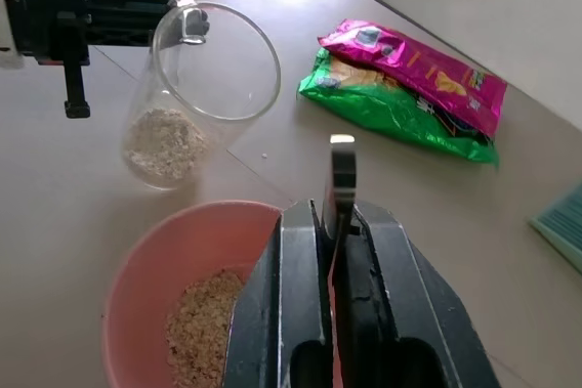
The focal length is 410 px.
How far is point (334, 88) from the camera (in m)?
0.394
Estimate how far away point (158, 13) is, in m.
0.234
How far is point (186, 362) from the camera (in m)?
0.219
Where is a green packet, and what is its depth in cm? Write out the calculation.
Pixel: (368, 97)
Opposite edges: (313, 70), (497, 162)
Size in pixels = √((497 − 313)² + (162 − 70)²) = 206 px
Actual size ≈ 21.1 cm
Distance = focal length × actual size / size in pixels = 410 × 21.1 / 206 = 42.0 cm
